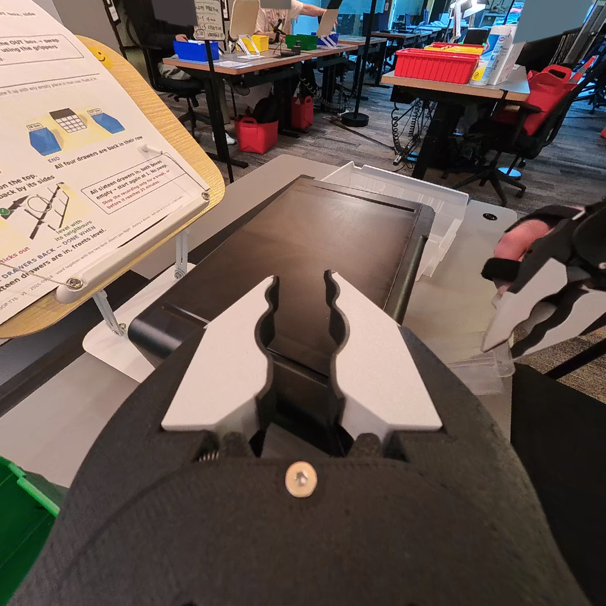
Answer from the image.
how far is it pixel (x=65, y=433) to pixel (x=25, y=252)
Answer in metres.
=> My estimate is 0.225 metres.
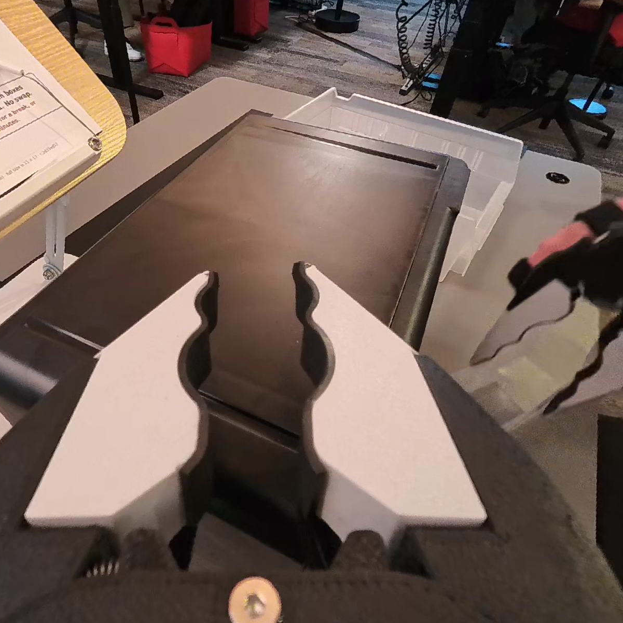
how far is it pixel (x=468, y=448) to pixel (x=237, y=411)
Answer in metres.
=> My estimate is 0.088 metres.
